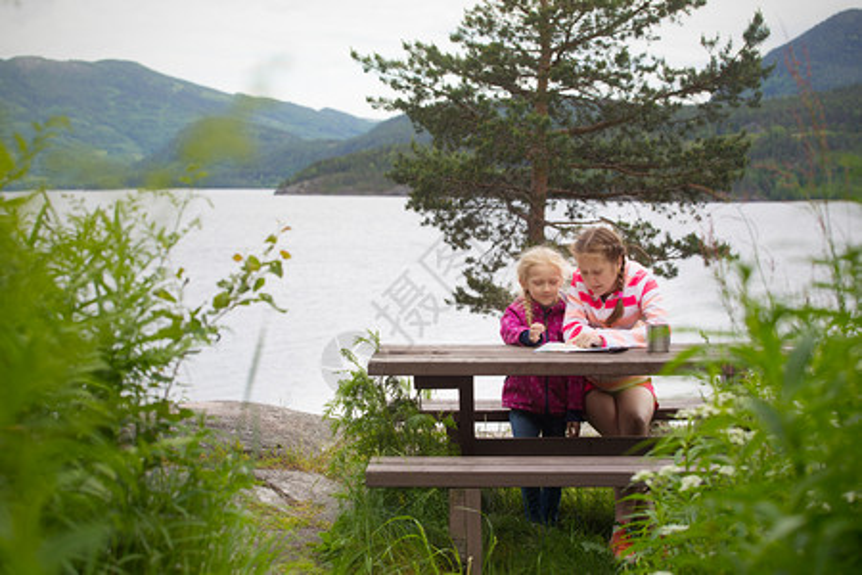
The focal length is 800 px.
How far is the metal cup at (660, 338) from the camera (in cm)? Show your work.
Opposite edges: (658, 324), (658, 353)
True size ~ 12.5 cm
Apparent size = 353 - 324 = 29 px
Depth = focal length * true size / apparent size = 800 * 12.5 / 29 = 344.8 cm
